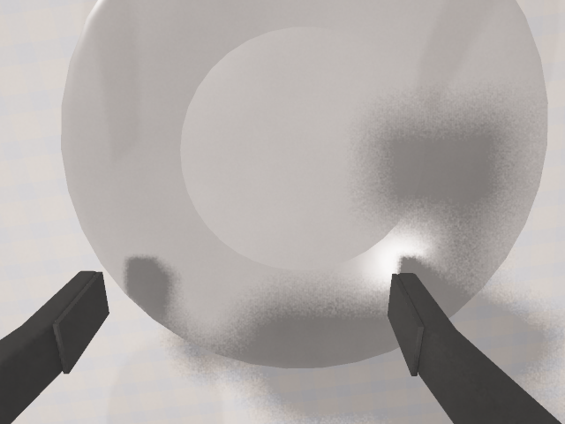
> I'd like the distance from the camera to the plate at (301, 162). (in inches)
The plate at (301, 162) lies at roughly 5.7 inches from the camera.
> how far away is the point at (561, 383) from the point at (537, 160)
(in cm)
The real-world distance between the point at (537, 160) and the point at (561, 383) is approximately 11.2 centimeters.
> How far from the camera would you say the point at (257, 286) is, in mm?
The point at (257, 286) appears at a camera distance of 156 millimeters.
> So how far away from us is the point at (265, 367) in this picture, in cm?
From the lens, the point at (265, 367) is about 17.6 centimeters away.
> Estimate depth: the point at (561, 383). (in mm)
The point at (561, 383) appears at a camera distance of 182 millimeters.
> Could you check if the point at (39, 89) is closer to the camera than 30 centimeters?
Yes
